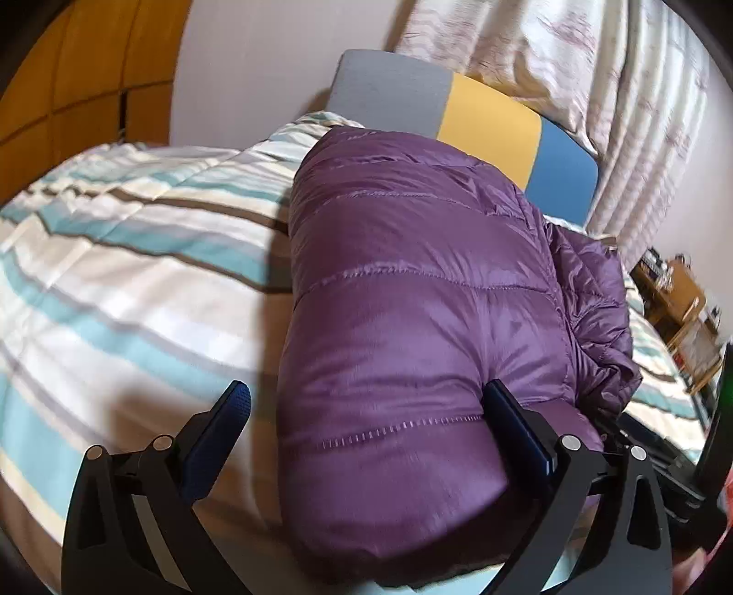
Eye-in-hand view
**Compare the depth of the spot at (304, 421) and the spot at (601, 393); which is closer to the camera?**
spot at (304, 421)

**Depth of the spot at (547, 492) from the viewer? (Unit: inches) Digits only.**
2.1

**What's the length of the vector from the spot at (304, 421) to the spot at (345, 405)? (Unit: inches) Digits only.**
0.6

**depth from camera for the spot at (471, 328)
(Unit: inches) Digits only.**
4.4

